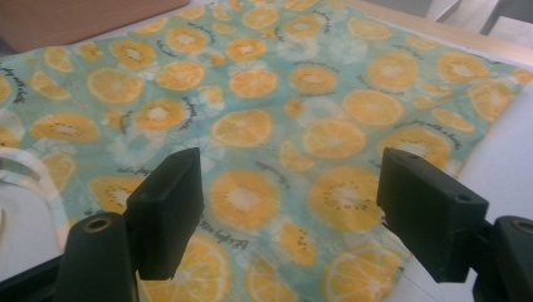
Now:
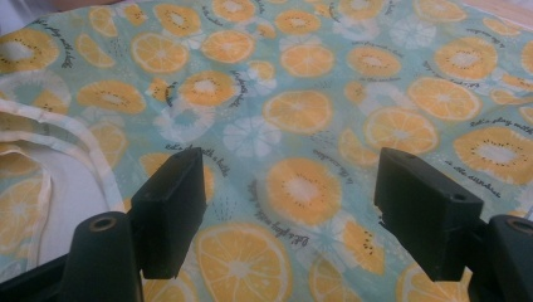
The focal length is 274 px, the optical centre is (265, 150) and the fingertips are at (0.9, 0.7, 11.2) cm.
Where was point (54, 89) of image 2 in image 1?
[7, 125]
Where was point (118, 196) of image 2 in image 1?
[64, 218]
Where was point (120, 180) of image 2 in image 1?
[67, 203]
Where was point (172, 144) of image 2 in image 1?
[124, 167]
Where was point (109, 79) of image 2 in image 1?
[65, 112]
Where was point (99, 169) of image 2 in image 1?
[48, 194]
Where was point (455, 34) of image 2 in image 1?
[383, 50]
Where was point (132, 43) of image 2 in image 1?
[88, 77]
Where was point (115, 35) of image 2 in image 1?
[70, 71]
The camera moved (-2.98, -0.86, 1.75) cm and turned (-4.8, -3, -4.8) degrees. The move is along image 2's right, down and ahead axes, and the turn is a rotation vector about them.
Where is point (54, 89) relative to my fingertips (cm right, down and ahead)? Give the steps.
In image 1: (7, 125)
Lens distortion: small
Corrected for the turn = (7, 125) rotated by (4.8, 3, 4.8) degrees = (33, 83)
Parallax in x = 33 - 54 = -21 px
Pixels from centre = 33 - 265 = -232 px
Depth = (focal length · move right - pixels from centre · move ahead) / parallax = (274 · (-2.98) - (-232) · 1.75) / (-21) = (-816.52 - (-406)) / (-21) = -410.52 / (-21) = 19.5 cm
Right of the camera ≈ -15.2 cm
Down from the camera ≈ -4.4 cm
Offset = (right, down, depth) - fingertips = (-15.2, -4.4, 19.5) - (0.9, 0.7, 11.2) = (-16.1, -5.1, 8.3) cm
Would the fingertips close on that exact spot? no
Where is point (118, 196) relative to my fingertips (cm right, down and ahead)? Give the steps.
In image 1: (64, 218)
Lens distortion: small
Corrected for the turn = (64, 218) rotated by (4.8, 3, 4.8) degrees = (84, 177)
Parallax in x = 84 - 118 = -34 px
Pixels from centre = 84 - 265 = -181 px
Depth = (focal length · move right - pixels from centre · move ahead) / parallax = (274 · (-2.98) - (-181) · 1.75) / (-34) = (-816.52 - (-316.75)) / (-34) = -499.77 / (-34) = 14.7 cm
Right of the camera = (x - centre x) · depth / focal length = (118 - 265) · 14.7 / 274 = -7.9 cm
Down from the camera = (y - centre y) · depth / focal length = (196 - 150) · 14.7 / 274 = 2.5 cm
Offset = (right, down, depth) - fingertips = (-7.9, 2.5, 14.7) - (0.9, 0.7, 11.2) = (-8.8, 1.8, 3.5) cm
Would the fingertips close on that exact spot? no
